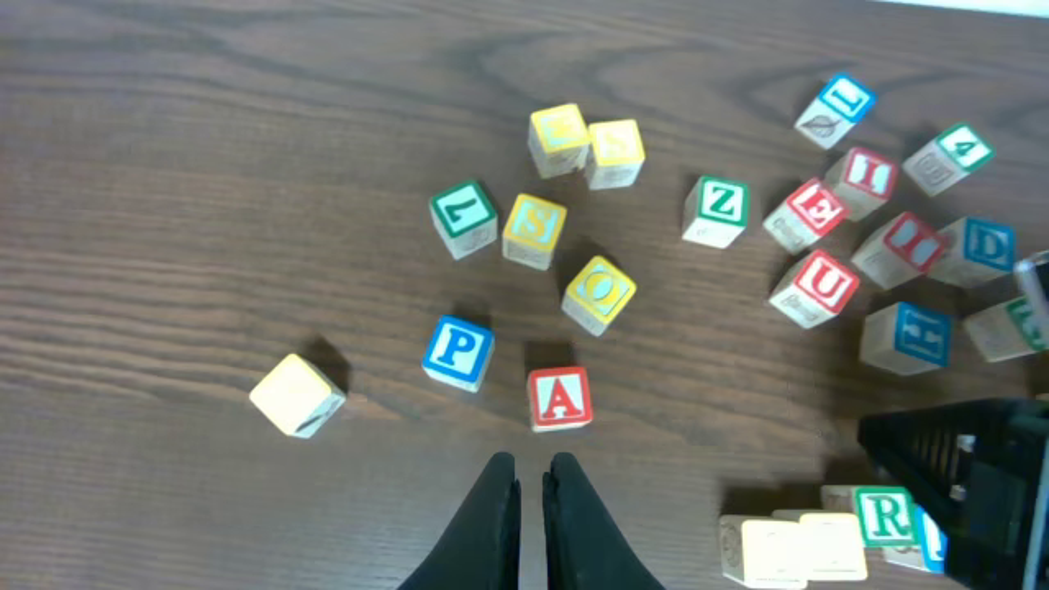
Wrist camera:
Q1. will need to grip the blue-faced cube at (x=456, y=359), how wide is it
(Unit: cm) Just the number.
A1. 3.3

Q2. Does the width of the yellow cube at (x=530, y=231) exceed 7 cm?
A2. No

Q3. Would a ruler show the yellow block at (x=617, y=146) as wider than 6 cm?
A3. No

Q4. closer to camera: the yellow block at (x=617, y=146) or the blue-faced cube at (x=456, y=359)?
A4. blue-faced cube

